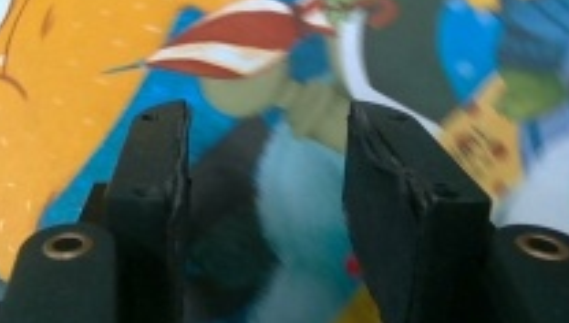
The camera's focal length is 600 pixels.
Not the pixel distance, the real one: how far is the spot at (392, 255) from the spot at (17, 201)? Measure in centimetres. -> 8.9 centimetres
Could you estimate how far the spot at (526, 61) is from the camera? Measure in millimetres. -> 137 millimetres
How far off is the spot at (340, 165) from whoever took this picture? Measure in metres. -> 0.129 metres
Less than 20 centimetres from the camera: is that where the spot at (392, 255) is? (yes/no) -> yes
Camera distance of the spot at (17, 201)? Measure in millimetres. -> 129 millimetres
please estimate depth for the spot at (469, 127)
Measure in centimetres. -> 13.2 centimetres
